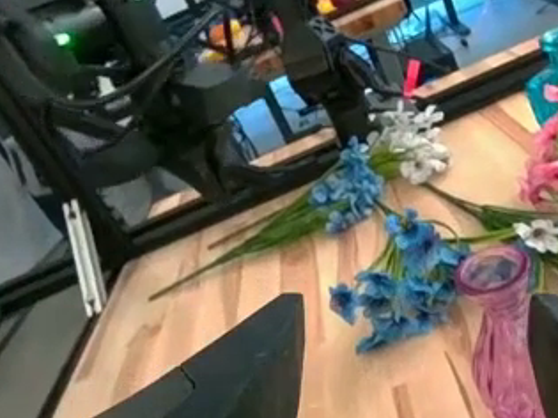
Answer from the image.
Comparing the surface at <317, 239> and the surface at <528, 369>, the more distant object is the surface at <317, 239>.
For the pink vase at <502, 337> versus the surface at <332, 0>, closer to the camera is the pink vase at <502, 337>.
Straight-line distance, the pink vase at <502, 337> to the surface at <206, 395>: 9.6 in.
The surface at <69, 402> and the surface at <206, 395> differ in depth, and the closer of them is the surface at <206, 395>.
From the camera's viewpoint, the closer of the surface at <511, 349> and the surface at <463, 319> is the surface at <511, 349>.
